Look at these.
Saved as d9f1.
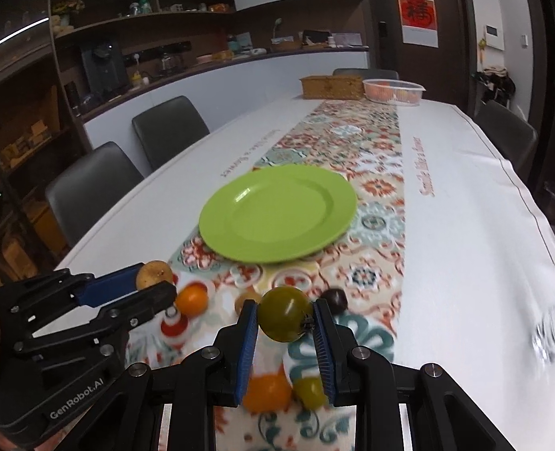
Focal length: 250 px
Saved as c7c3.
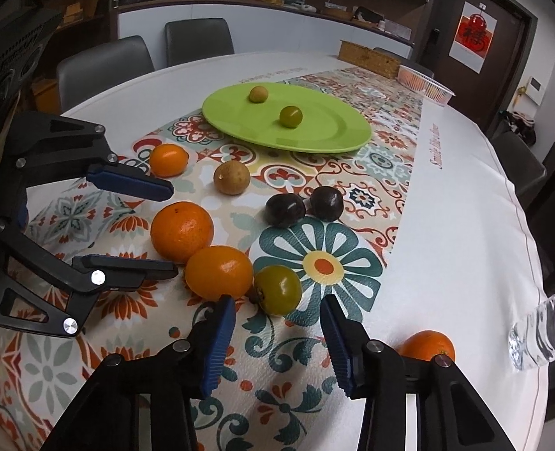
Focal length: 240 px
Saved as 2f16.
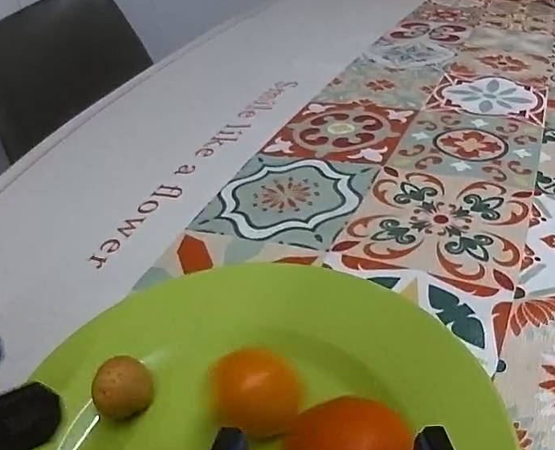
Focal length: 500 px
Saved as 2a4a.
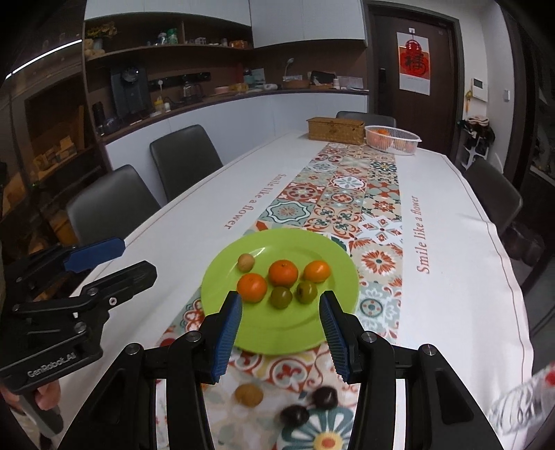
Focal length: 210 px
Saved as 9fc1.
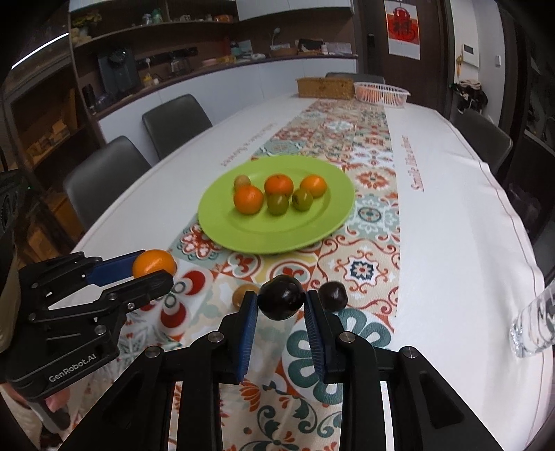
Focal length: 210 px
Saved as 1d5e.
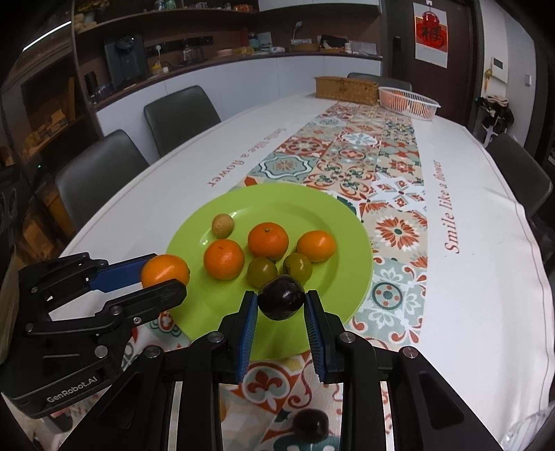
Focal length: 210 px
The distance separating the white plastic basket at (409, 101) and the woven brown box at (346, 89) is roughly 25.5 cm.
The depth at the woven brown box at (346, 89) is 67.3 cm.
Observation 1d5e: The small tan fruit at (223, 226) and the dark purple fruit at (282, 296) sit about 14.6 cm from each other.
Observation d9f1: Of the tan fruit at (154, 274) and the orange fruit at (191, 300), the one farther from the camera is the orange fruit.
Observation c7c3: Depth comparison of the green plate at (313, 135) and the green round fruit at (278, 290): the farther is the green plate.
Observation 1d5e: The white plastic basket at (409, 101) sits 55.3 cm from the camera.
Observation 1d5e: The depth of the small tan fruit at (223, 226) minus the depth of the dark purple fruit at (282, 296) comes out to 12.2 cm.
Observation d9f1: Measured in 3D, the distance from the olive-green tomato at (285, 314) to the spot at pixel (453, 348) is 17.7 cm.
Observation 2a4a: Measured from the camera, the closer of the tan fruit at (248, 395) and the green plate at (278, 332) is the tan fruit.
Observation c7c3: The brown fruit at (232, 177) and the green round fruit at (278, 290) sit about 9.5 cm from each other.
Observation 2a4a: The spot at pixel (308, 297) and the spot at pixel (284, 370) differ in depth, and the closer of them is the spot at pixel (284, 370).
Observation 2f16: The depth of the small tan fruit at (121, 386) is 19.2 cm.
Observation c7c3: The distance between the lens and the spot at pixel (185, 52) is 81.9 cm.
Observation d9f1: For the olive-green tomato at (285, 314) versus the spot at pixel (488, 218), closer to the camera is the olive-green tomato at (285, 314).
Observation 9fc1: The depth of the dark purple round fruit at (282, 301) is 11.4 cm.
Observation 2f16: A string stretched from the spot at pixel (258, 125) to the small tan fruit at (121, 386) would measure 27.3 cm.
